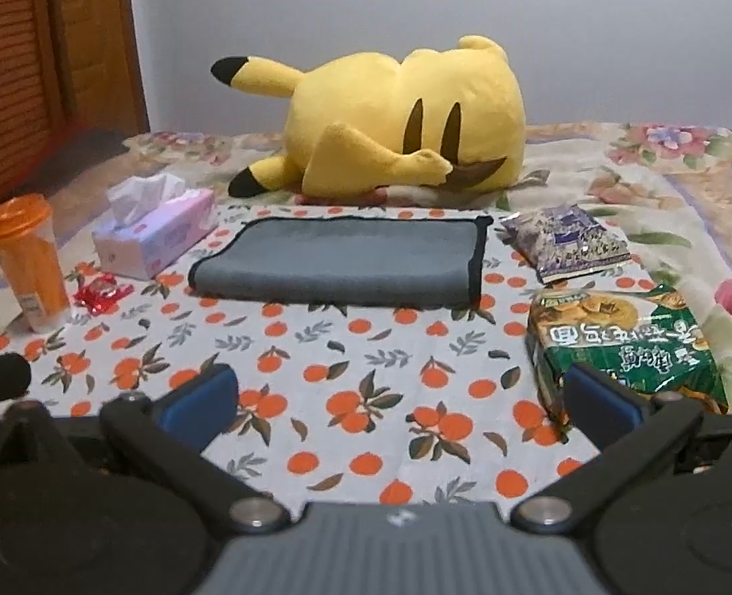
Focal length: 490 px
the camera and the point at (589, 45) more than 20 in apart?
yes
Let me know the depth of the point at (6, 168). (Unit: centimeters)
82.2 cm
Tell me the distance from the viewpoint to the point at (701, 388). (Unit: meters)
0.296 m
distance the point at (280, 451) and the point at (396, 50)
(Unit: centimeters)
166.4 cm
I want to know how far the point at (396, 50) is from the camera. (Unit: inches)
64.8 in
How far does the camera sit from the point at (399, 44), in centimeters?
163.3 cm
